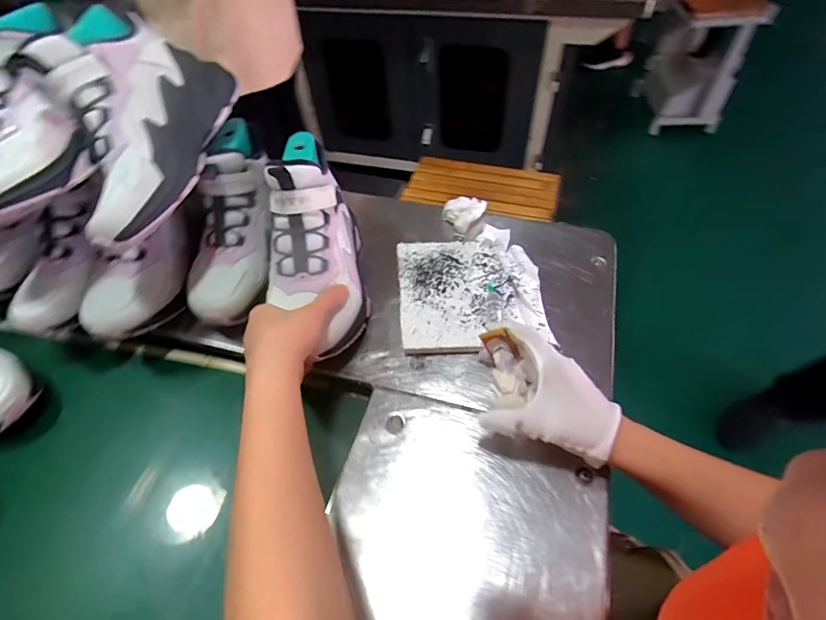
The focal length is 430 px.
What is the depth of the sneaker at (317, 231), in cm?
44.7
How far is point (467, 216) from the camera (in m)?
0.571
